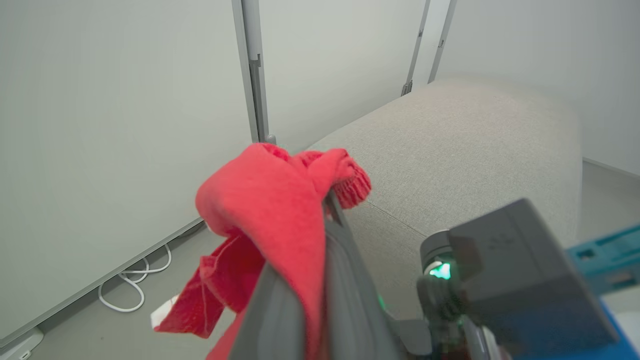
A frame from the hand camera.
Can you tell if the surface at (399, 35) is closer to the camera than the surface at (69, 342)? nope
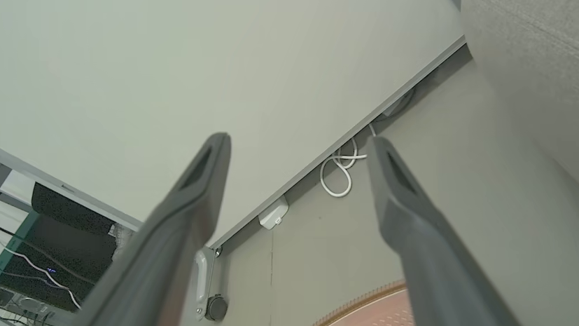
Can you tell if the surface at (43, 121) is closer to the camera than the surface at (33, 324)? yep
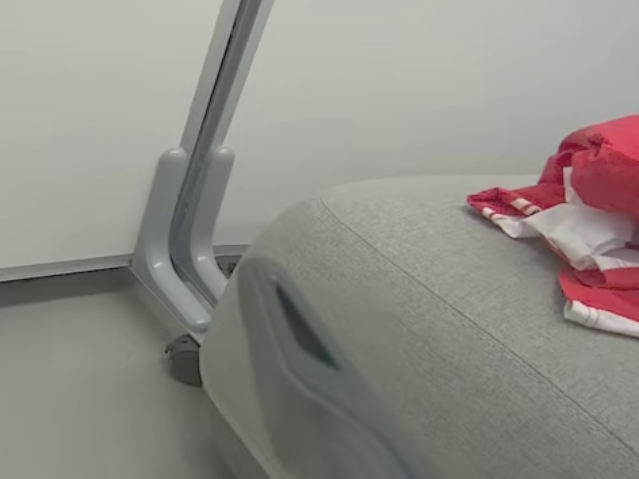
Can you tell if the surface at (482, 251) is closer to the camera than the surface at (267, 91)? yep
